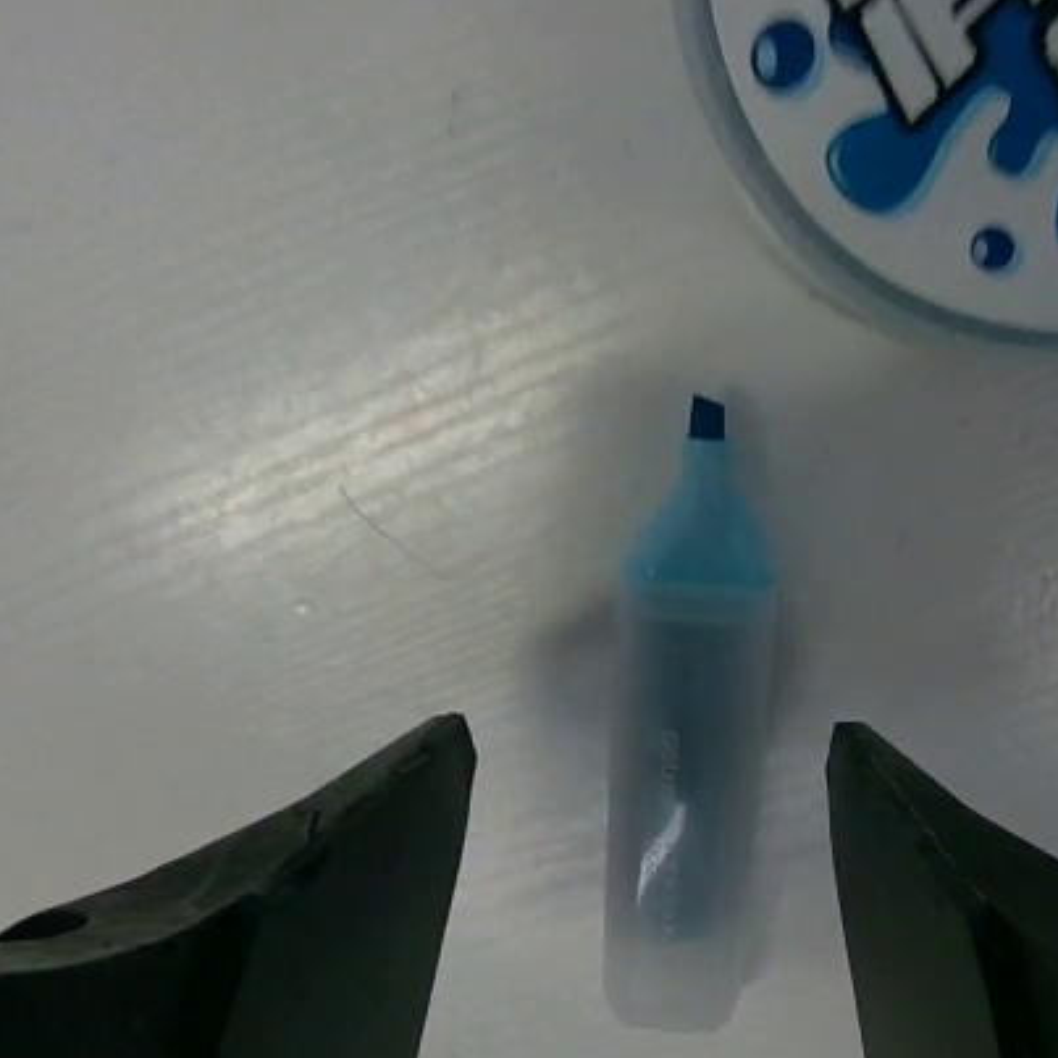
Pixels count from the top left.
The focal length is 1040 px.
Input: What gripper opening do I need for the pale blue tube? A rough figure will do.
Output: 23 mm
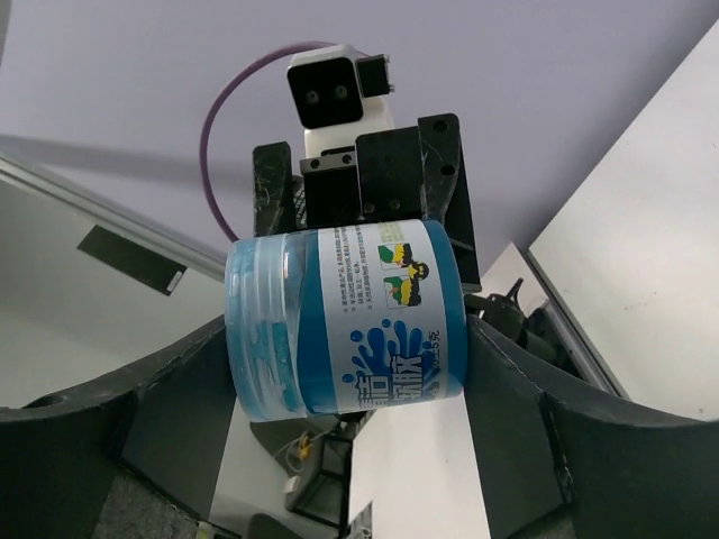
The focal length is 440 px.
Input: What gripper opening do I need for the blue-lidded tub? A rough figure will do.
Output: 69 mm
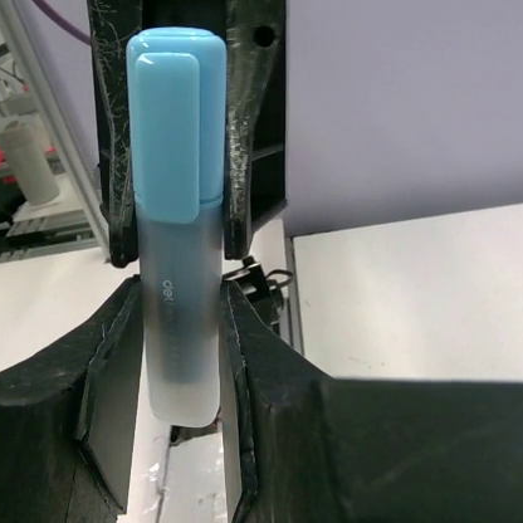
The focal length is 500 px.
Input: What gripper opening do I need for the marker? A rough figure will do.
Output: 23 mm
